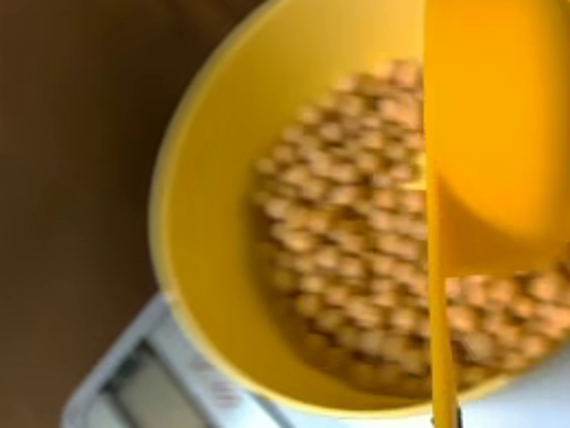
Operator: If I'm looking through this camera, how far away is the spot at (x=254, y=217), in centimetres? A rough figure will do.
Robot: About 19 cm
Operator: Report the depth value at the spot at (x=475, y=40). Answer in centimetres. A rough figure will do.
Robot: About 13 cm
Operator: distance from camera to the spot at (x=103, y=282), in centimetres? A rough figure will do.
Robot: About 29 cm
